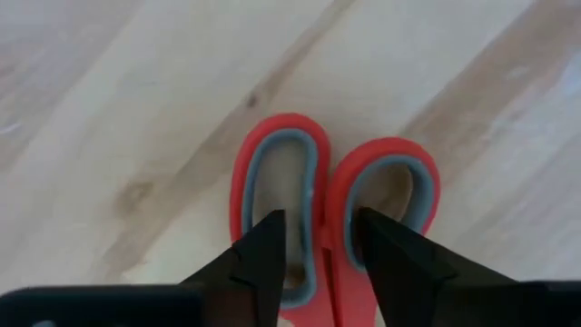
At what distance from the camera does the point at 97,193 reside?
0.369ft

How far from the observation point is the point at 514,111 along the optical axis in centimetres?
11.2

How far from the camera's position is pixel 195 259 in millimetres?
119

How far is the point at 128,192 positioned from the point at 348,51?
0.322 feet

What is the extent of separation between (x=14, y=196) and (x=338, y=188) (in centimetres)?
12.3

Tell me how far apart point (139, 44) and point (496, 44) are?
0.423 ft

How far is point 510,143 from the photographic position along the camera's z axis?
0.377ft

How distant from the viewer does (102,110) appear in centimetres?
10.6

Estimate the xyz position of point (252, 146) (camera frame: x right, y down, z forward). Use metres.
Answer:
(-0.014, -0.007, 0.105)

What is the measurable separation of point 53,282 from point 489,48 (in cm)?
19.4

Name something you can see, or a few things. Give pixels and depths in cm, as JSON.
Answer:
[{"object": "scissors", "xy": [331, 196], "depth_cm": 10.5}]

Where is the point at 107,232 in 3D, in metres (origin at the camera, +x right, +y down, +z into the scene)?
(-0.074, 0.026, 0.116)

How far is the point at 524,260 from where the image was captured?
12.5 cm

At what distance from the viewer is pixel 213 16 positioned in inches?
4.01

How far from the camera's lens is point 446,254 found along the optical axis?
0.068m
